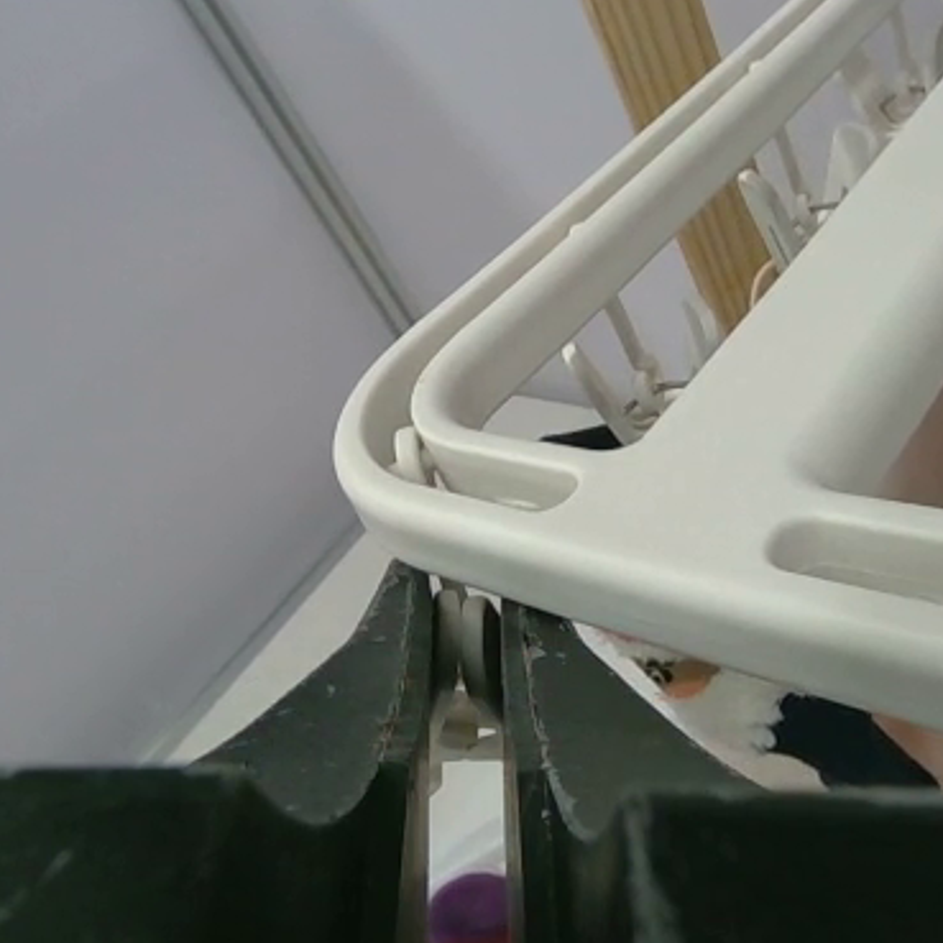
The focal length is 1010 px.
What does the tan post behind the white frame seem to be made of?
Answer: It seems to be made of wood.
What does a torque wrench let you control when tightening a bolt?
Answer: It lets you control how much turning force is applied to the bolt.
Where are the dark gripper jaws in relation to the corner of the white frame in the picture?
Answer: The dark gripper jaws are just below the corner of the white frame.
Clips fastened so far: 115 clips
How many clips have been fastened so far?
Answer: 115 clips
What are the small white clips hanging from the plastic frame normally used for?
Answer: Holding up laundry to dry
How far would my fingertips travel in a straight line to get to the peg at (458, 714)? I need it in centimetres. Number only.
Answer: 2.4
